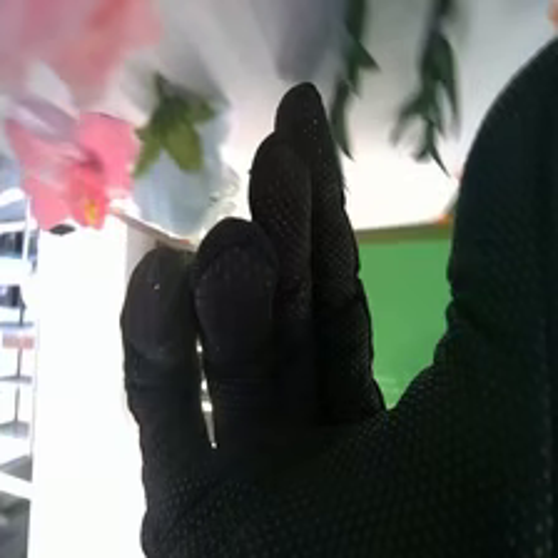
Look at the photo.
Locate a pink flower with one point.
[105, 148]
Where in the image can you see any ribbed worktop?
The camera can't see the ribbed worktop from here.
